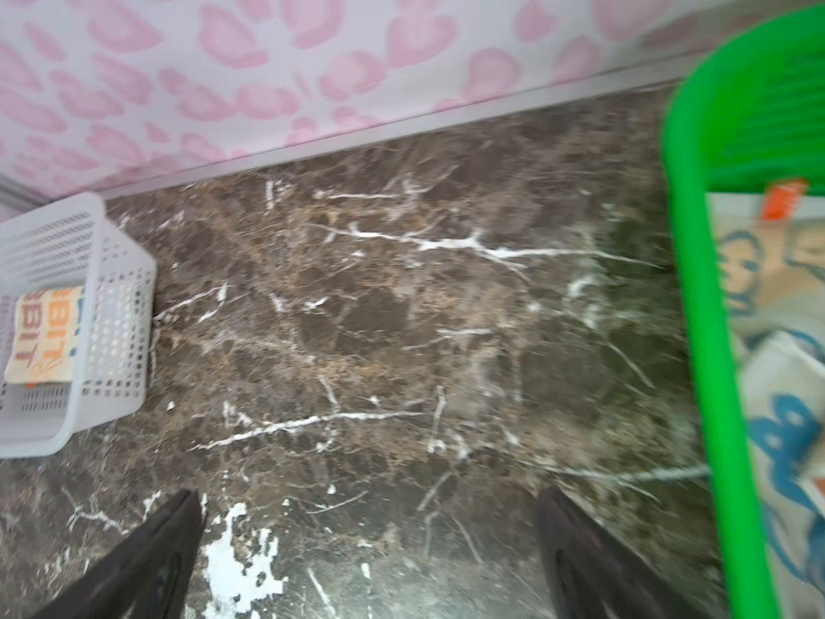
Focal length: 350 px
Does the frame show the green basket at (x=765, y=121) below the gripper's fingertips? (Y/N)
N.

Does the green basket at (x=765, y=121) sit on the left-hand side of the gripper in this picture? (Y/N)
N.

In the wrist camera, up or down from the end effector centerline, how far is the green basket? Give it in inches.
Up: 3.5 inches.

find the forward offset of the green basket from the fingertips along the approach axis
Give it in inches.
8.0 inches.

